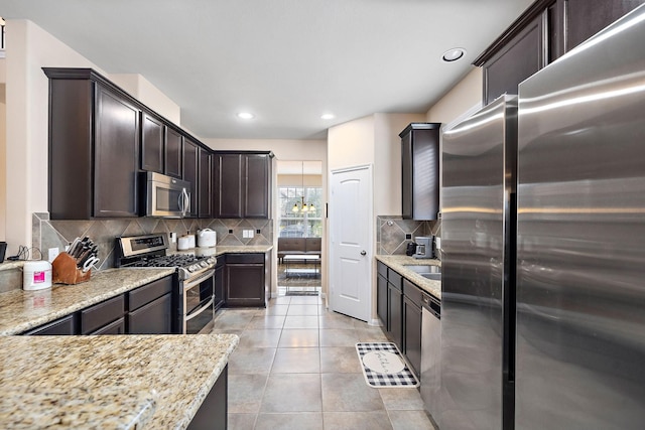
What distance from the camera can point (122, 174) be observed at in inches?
90.0

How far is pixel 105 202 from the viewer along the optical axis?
211 cm

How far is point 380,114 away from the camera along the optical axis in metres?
3.70

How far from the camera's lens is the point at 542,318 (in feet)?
2.75

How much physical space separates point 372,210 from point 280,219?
5347mm

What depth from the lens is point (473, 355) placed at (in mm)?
1256

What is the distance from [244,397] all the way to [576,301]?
2249 mm

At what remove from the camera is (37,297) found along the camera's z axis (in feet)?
5.31

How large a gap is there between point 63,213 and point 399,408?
281 centimetres

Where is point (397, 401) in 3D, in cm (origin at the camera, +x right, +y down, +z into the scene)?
(57, 142, 213)

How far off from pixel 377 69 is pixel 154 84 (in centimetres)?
226

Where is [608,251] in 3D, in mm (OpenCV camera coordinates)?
(674, 86, 657)

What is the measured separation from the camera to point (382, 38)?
2129mm

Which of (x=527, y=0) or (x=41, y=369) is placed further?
(x=527, y=0)

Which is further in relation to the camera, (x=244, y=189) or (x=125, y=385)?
(x=244, y=189)

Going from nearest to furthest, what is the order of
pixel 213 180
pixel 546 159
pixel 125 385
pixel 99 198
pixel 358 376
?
1. pixel 125 385
2. pixel 546 159
3. pixel 99 198
4. pixel 358 376
5. pixel 213 180

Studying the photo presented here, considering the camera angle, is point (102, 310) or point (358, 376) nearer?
point (102, 310)

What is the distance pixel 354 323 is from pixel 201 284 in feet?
6.48

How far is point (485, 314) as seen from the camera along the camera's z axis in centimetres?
117

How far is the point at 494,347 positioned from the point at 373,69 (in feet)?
7.90

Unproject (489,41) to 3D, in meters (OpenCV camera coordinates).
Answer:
(1.29, -1.34, 2.15)

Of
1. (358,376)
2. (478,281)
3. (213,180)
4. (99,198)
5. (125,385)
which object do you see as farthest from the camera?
(213,180)

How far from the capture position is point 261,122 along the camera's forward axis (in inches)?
160
